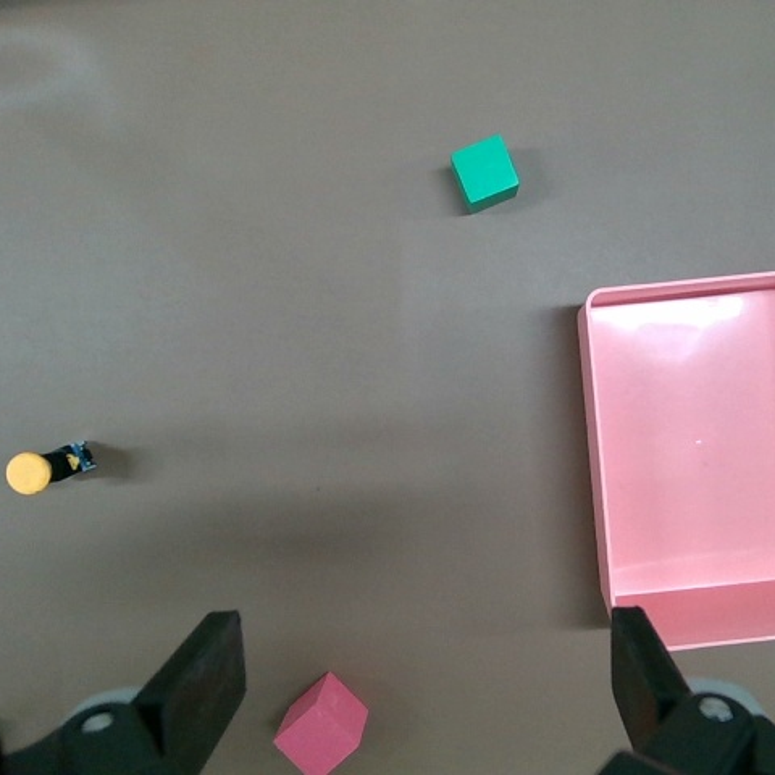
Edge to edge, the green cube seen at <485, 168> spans 4.9cm.
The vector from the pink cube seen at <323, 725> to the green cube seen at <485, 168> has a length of 54.5cm.
